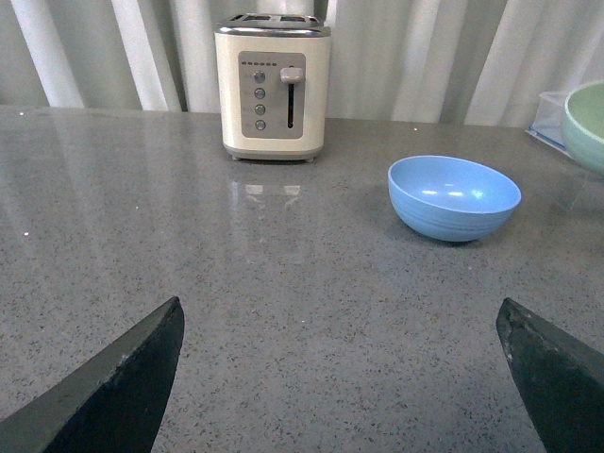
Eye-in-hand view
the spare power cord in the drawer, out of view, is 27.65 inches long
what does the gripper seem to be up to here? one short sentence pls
it looks like it's getting ready to handle kitchen items on the counter.
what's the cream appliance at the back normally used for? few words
toasting bread
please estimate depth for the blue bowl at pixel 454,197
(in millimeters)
464mm
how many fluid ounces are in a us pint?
16 fluid ounces
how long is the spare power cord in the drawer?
27.65 inches
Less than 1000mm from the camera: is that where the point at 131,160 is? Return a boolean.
true
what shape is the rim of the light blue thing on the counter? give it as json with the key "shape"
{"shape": "round"}
